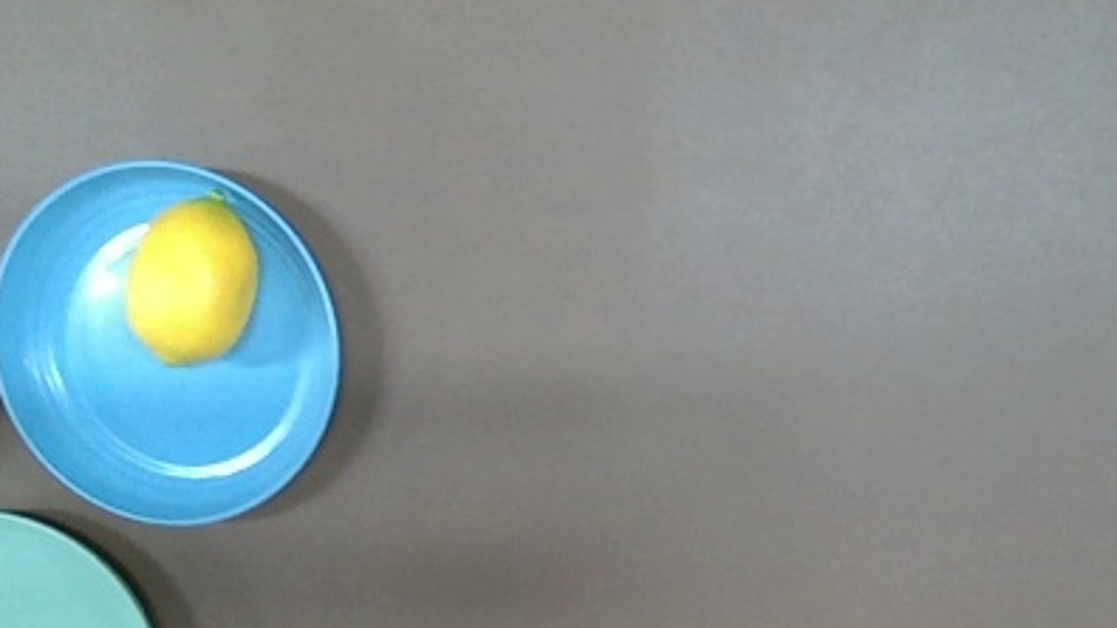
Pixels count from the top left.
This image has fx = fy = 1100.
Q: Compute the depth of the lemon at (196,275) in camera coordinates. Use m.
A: I'd estimate 0.543 metres.
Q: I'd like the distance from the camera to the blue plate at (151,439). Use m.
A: Roughly 0.622 metres.
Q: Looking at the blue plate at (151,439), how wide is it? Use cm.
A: Just about 20.0 centimetres.
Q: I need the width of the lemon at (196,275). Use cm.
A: Around 6.2 centimetres, I'd say.
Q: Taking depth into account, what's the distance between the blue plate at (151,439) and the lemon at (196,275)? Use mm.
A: Close to 126 millimetres.
